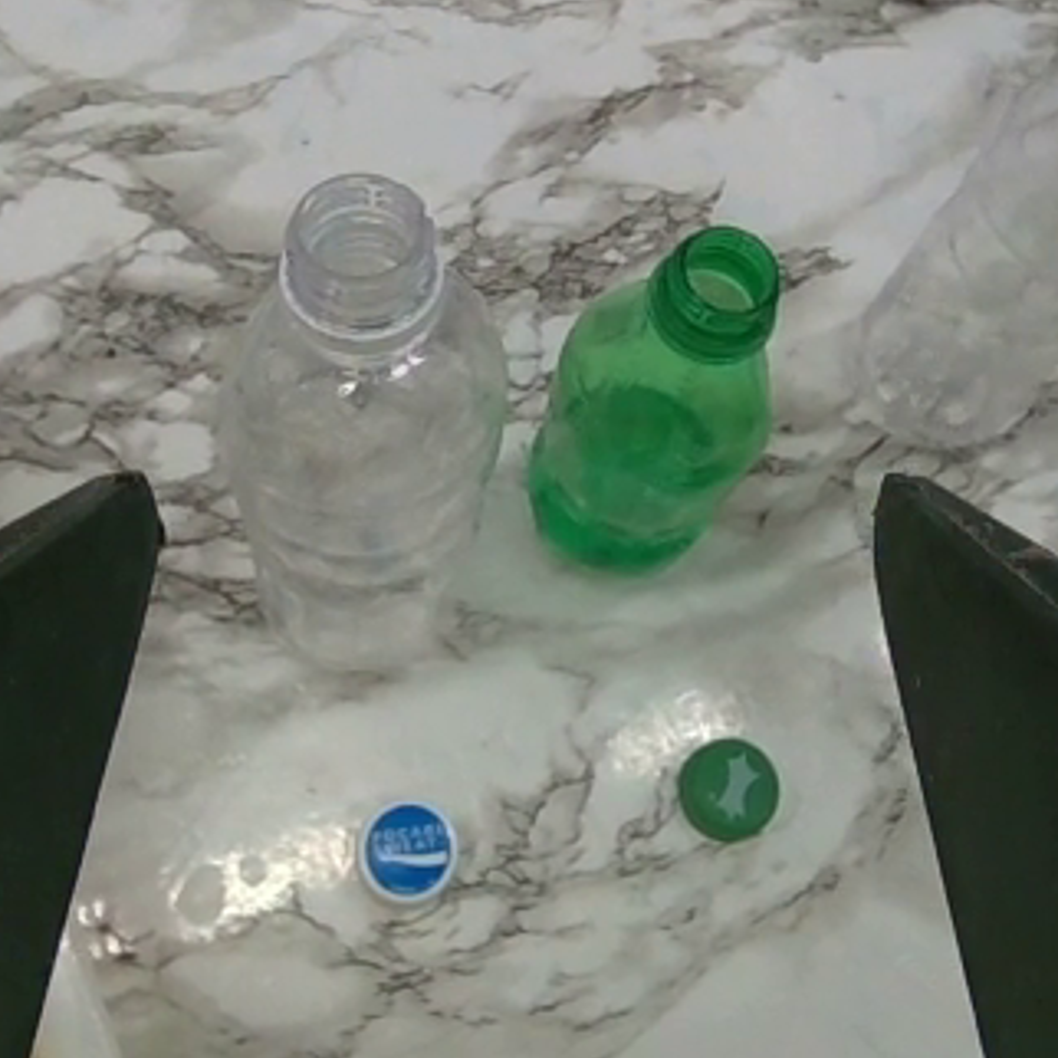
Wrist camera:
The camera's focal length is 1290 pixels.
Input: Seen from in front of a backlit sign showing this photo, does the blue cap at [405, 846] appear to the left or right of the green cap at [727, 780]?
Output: Left
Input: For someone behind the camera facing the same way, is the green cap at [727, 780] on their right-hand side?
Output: Yes
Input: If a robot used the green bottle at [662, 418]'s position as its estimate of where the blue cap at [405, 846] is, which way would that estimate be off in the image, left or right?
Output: Right
